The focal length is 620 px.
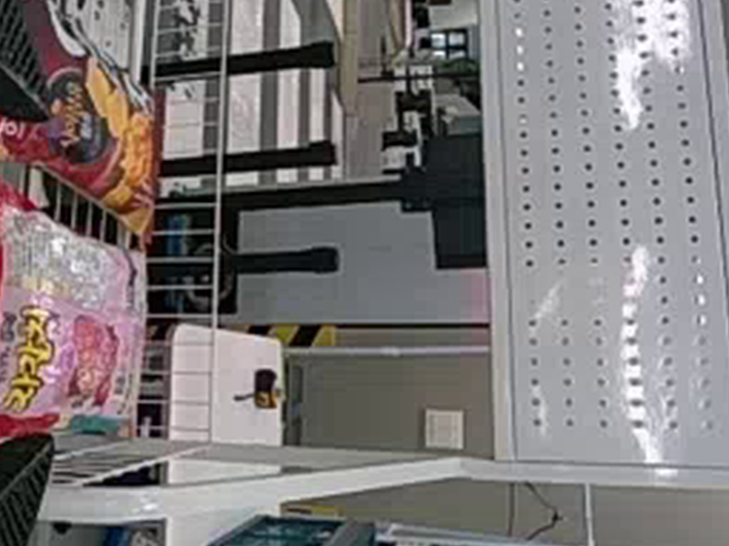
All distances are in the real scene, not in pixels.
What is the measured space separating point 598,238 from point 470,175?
0.950 meters

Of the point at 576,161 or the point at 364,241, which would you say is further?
the point at 364,241

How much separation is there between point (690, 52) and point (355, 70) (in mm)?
6654

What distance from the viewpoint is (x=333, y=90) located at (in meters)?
6.172

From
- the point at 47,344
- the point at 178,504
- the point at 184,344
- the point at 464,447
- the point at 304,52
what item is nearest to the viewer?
the point at 178,504

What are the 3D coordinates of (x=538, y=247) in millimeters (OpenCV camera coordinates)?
(142, -21, 532)

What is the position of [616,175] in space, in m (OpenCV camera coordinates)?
(0.205, -0.080, 0.536)

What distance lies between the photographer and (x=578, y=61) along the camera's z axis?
22.07 inches

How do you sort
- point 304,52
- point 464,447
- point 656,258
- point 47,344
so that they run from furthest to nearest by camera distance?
point 464,447 → point 304,52 → point 656,258 → point 47,344

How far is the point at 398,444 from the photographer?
2.081 m

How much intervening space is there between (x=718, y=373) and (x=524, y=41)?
1.038 feet

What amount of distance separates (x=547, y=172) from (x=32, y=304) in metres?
0.413

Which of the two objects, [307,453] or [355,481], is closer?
[355,481]

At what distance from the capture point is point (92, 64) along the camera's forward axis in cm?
44.4

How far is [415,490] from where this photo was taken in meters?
2.049

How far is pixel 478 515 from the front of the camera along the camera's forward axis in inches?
79.04

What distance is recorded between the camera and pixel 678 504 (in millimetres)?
1933

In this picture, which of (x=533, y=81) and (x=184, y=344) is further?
(x=184, y=344)

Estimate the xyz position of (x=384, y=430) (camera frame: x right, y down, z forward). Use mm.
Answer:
(61, 527, 2096)

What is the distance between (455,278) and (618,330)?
5.438ft

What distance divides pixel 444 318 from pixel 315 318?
446mm

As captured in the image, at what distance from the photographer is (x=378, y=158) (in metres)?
8.486

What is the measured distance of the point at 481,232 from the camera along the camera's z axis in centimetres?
151.5
